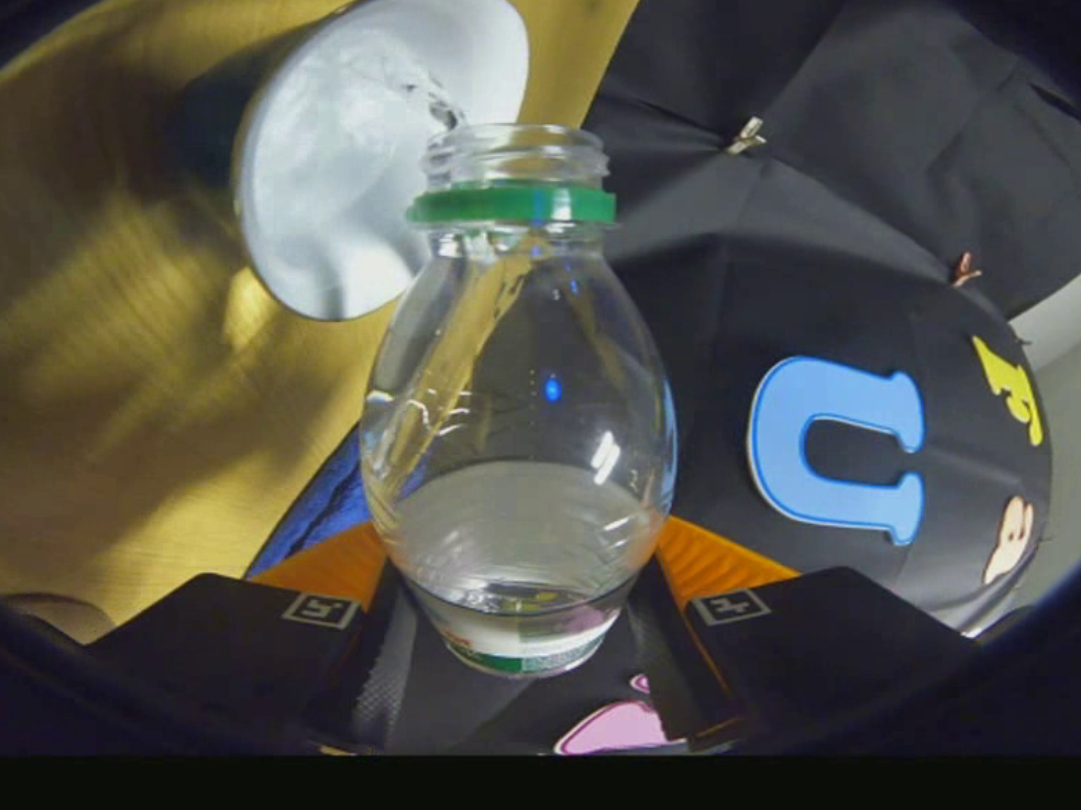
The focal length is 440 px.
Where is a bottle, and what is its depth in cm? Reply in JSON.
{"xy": [520, 418], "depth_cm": 7.6}
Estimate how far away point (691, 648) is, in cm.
6.1
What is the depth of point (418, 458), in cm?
8.1
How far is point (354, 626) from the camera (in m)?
0.066
